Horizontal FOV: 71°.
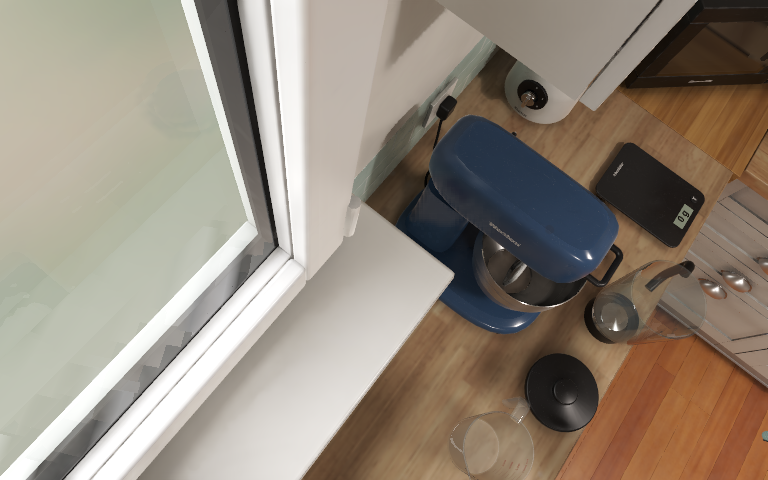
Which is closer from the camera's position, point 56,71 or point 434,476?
point 56,71

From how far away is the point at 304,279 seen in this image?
0.550 metres

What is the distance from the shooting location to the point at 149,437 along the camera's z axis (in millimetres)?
460

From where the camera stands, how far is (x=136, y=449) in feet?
1.496

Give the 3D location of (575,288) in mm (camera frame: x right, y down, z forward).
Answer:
(342, 87, 965)

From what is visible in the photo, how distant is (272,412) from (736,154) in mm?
1272

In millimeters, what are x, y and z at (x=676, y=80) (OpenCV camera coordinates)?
(699, -381, 1292)

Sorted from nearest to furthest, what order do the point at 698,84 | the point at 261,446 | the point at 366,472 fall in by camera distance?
the point at 261,446, the point at 366,472, the point at 698,84

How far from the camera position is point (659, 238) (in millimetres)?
1183

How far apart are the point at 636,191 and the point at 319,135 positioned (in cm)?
109.8

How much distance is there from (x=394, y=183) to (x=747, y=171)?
858mm

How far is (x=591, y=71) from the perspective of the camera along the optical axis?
46.6 centimetres

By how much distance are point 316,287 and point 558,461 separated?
680 mm

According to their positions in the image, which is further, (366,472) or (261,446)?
(366,472)

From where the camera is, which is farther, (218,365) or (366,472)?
(366,472)

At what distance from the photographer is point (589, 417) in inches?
40.69

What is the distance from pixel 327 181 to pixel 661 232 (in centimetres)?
104.2

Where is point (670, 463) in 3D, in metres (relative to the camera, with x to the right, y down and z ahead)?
(1.038, 0.810, 1.960)

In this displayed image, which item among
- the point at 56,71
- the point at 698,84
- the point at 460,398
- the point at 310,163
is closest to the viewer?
the point at 56,71

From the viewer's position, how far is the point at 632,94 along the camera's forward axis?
131.8cm

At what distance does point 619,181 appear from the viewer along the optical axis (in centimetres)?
121.4

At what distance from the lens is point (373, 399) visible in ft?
3.331

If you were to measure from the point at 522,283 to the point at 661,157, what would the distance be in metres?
0.508
